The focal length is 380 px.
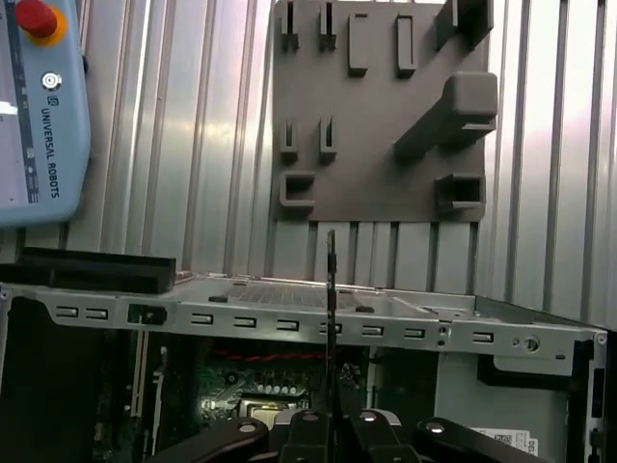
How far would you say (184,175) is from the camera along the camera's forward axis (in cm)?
36.5

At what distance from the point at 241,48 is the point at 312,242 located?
0.20 meters

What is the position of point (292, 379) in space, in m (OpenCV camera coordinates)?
(-0.013, 0.129, 0.345)

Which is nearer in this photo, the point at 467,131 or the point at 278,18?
the point at 467,131

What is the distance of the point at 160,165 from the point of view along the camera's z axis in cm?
36.4

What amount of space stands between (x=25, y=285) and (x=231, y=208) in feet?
0.61

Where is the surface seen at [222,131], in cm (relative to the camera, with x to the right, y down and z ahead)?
(-8.2, -10.1, 36.8)

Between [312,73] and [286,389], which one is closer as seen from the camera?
[286,389]

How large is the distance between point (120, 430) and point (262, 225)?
0.732ft

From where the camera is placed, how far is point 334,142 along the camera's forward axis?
1.140 feet

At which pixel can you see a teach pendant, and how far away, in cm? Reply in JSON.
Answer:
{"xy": [39, 106], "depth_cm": 32.9}

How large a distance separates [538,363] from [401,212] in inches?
7.51

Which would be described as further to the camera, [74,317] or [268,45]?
[268,45]

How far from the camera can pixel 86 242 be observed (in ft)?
1.17

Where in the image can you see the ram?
(331, 289)

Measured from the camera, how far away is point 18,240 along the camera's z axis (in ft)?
1.17

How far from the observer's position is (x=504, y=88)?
381mm

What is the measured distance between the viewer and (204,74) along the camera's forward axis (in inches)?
14.54

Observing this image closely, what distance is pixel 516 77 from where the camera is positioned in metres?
0.38
